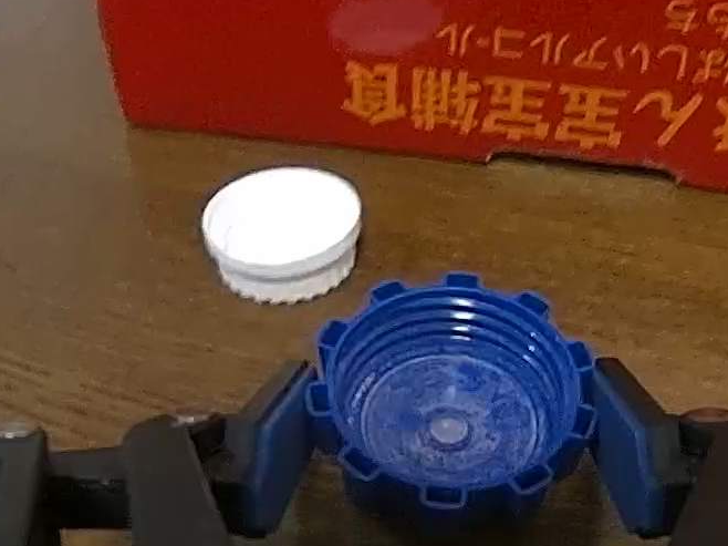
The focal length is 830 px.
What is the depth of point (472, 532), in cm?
15.0
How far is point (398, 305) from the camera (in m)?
0.145
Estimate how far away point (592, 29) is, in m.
0.220
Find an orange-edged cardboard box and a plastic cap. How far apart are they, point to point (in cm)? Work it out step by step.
Orange-edged cardboard box: pixel (589, 21), depth ≈ 21.9 cm
Plastic cap: pixel (281, 232), depth ≈ 20.2 cm
Gap across the image ≈ 9.7 cm
Depth gap = 21.9 − 20.2 = 1.7 cm
Distance = √(gap across the image² + depth gap²) = √(9.7² + 1.7²) = 9.8 cm
